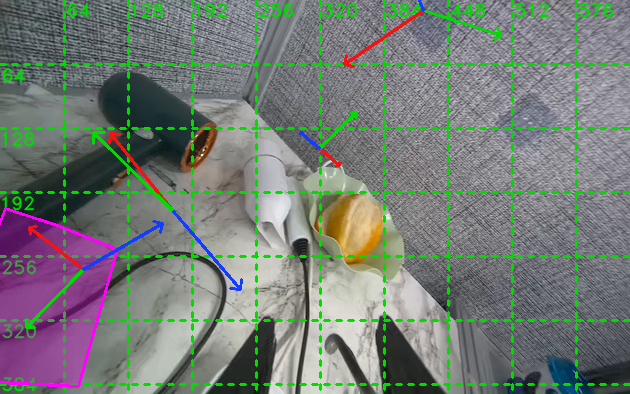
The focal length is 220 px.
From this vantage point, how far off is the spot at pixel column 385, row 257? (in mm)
377mm
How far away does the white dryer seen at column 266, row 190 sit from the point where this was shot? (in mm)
293mm
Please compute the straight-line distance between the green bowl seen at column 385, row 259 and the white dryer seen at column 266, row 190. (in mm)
225mm
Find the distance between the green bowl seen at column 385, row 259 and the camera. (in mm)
375mm
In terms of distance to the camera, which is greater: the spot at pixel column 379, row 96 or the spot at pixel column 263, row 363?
the spot at pixel column 379, row 96
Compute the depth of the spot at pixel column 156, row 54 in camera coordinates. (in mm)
360mm
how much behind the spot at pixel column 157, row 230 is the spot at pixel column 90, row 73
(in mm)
73mm
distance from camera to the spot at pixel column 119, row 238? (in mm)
212mm
